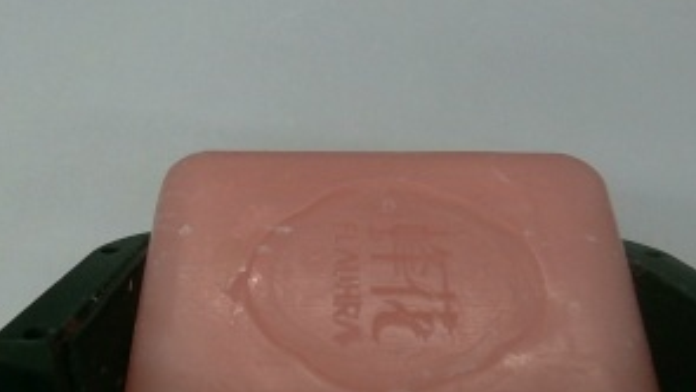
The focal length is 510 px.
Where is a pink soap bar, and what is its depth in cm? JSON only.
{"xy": [392, 315], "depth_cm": 7.3}
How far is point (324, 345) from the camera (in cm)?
7.1
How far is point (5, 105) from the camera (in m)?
0.220
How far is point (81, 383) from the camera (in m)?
0.067
